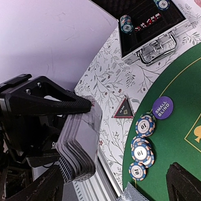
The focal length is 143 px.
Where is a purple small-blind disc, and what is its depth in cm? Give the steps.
Location: (162, 107)
Edges: (154, 116), (171, 99)
Span in the image = √((171 − 154)² + (116 − 99)²) = 24 px
Physical span ≈ 4.6 cm
Depth = focal length × physical span / span in the image = 143 × 4.6 / 24 = 27.4 cm
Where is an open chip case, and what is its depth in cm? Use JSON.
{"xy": [150, 25], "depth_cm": 36.3}
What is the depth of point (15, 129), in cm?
12.0
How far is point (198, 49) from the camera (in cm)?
24.8
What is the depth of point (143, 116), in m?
0.29
